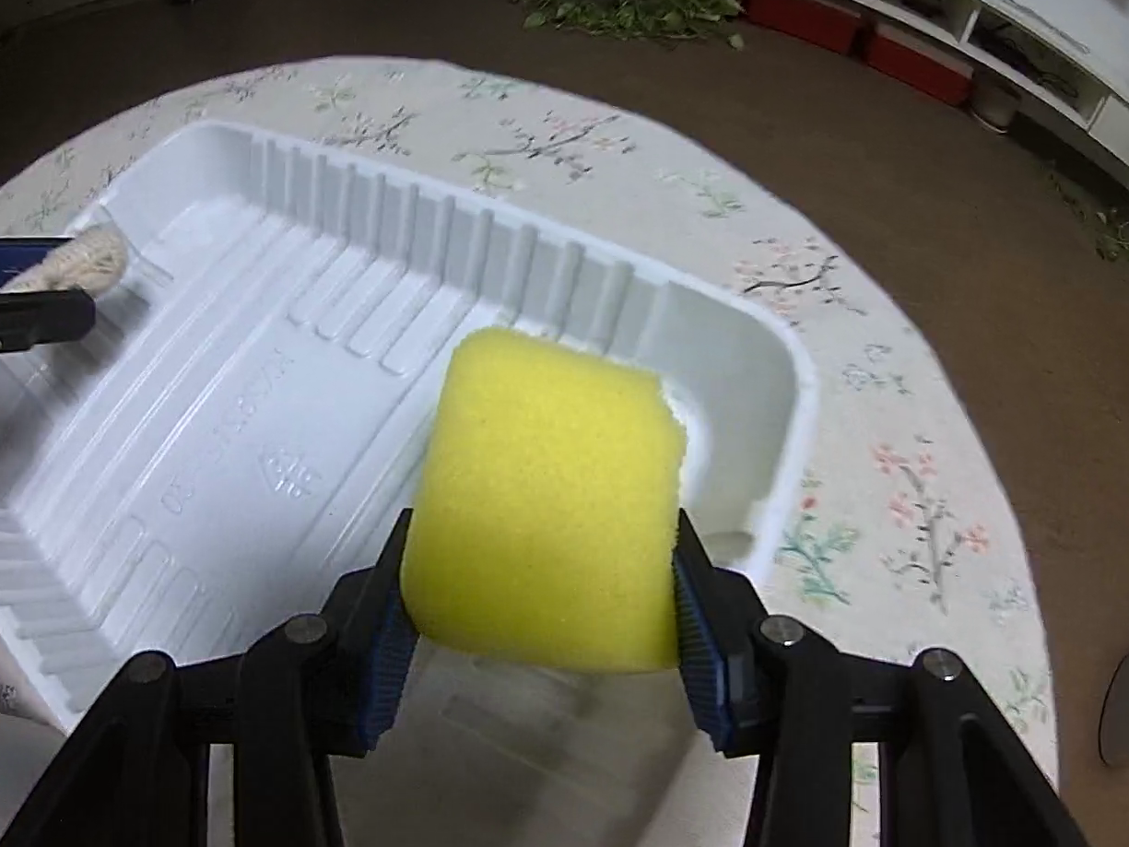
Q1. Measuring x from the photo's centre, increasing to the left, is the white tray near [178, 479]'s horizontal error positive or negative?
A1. positive

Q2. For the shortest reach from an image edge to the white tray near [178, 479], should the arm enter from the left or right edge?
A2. left

